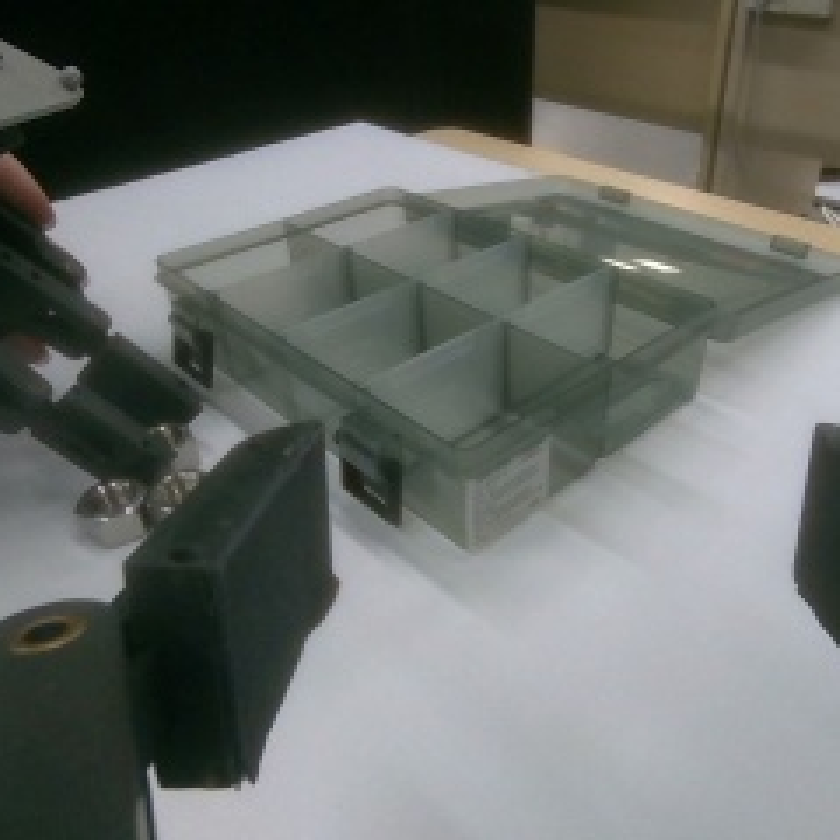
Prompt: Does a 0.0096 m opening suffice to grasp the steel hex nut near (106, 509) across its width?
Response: No.

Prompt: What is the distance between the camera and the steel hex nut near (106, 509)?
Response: Roughly 241 mm.

